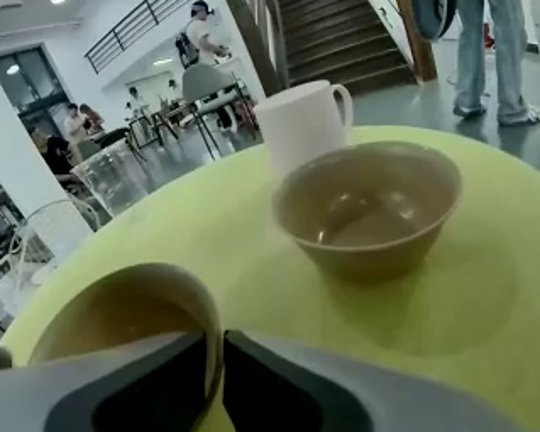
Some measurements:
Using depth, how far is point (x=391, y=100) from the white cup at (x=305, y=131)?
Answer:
2.015 m
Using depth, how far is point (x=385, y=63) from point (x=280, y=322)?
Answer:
2.748 m
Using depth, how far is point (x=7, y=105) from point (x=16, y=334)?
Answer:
1.582 m
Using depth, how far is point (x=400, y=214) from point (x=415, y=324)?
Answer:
0.083 m
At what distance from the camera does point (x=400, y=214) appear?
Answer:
0.181 m
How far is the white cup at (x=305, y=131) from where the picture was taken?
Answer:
0.232 m
